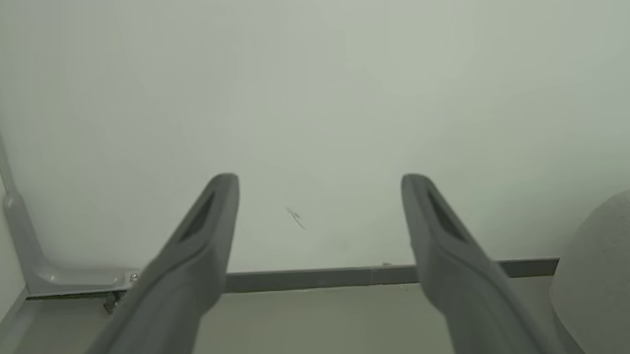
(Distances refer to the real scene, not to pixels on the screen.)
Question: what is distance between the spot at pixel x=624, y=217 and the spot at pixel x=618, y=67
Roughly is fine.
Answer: I get 0.33 m.

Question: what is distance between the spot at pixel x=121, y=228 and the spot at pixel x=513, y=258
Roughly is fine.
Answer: I get 0.85 m.

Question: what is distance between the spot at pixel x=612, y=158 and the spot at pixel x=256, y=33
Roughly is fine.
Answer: I get 0.76 m.

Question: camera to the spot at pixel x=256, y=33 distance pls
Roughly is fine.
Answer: Roughly 0.68 m.

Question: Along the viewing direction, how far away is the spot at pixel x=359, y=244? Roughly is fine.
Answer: Roughly 0.88 m from the viewpoint.

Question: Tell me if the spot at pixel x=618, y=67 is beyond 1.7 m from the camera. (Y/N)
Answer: N

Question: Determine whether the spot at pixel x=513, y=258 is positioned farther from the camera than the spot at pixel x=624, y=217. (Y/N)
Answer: Y

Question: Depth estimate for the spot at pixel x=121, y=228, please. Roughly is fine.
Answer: It's roughly 0.82 m from the lens.

